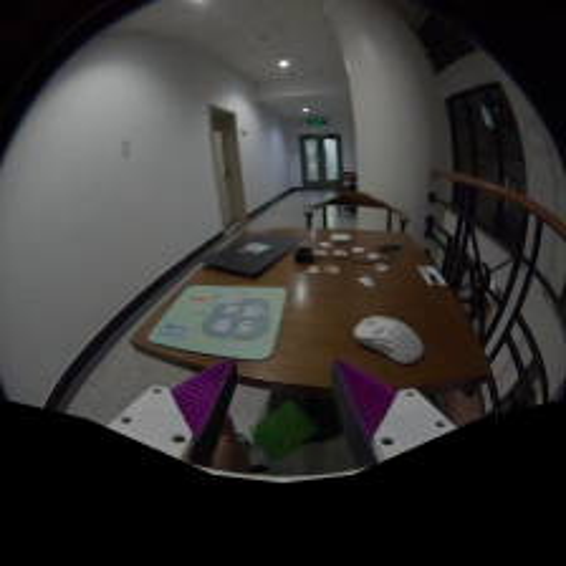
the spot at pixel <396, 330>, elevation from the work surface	4.0 centimetres
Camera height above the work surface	27.4 centimetres
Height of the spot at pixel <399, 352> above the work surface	2.1 centimetres
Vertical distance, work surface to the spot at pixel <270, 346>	0.0 centimetres
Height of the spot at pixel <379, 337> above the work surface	3.3 centimetres
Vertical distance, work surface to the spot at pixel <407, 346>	2.8 centimetres
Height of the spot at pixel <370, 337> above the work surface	2.7 centimetres
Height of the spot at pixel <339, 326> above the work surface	0.0 centimetres
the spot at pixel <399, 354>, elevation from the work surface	1.8 centimetres
